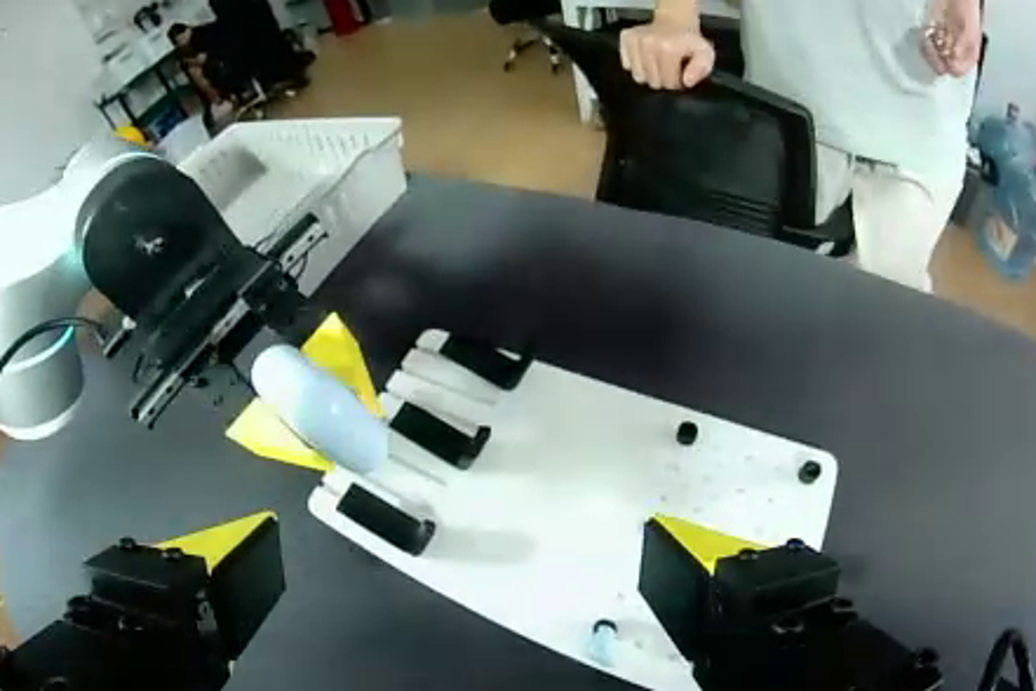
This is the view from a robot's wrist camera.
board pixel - (576, 508)
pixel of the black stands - (438, 433)
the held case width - 22 mm.
